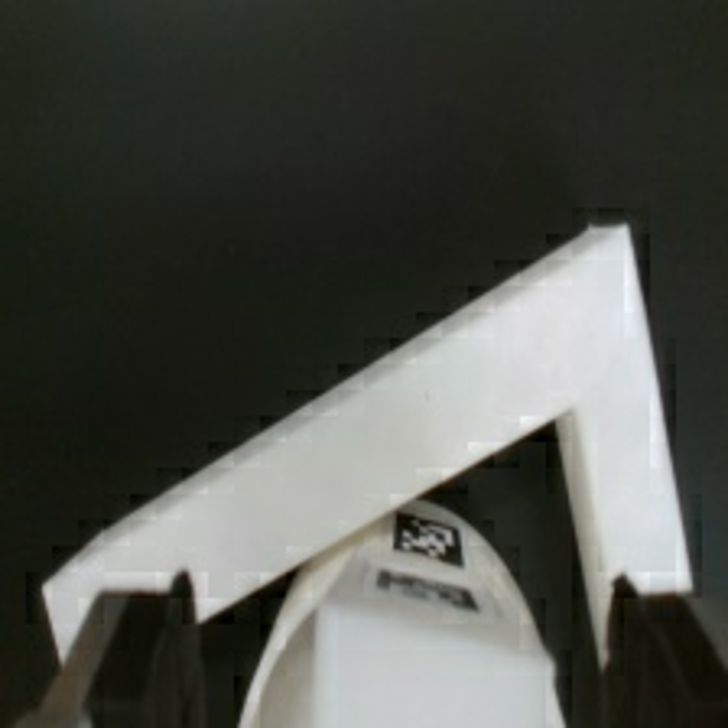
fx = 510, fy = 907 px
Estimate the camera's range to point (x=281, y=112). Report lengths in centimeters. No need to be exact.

approx. 16 centimeters

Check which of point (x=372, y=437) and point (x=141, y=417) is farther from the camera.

point (x=141, y=417)

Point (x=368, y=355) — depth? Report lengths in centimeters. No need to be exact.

approx. 17 centimeters

